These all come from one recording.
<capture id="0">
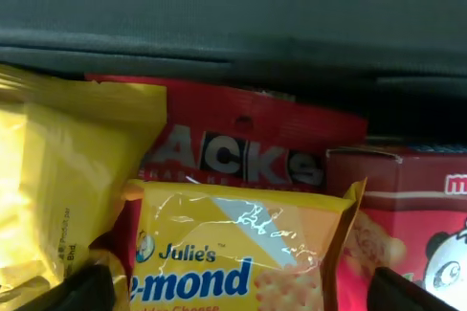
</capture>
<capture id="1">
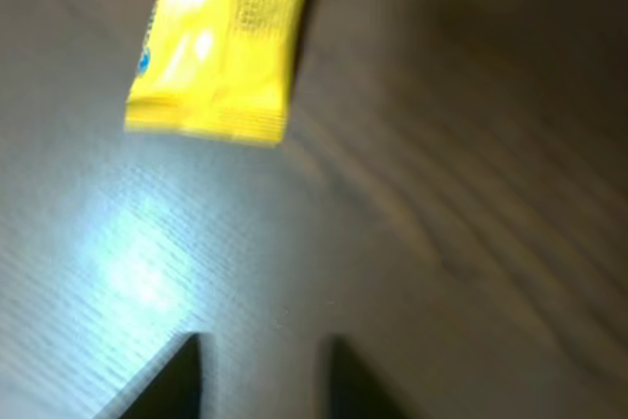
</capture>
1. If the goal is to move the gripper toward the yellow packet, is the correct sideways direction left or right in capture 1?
Left
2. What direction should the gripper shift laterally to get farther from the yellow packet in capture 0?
Right
